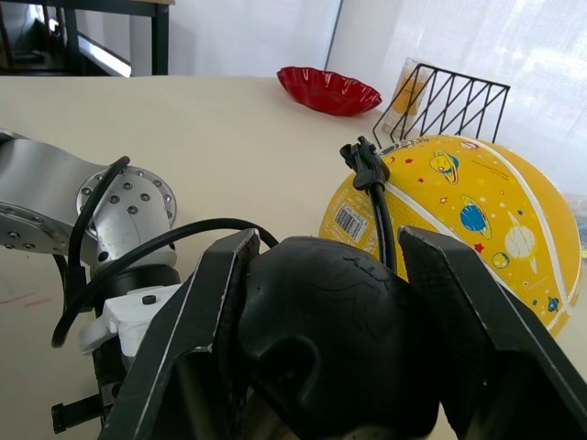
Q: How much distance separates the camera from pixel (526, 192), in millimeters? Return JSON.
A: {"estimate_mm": 205}
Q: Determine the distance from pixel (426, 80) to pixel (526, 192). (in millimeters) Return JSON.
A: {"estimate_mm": 575}
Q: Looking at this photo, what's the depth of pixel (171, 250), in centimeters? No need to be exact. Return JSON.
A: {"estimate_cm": 22}
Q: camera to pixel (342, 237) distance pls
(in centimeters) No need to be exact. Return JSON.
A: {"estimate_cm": 24}
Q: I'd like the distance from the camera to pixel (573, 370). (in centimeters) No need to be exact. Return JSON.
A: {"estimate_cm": 6}
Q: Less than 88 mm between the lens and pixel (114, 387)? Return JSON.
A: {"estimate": false}
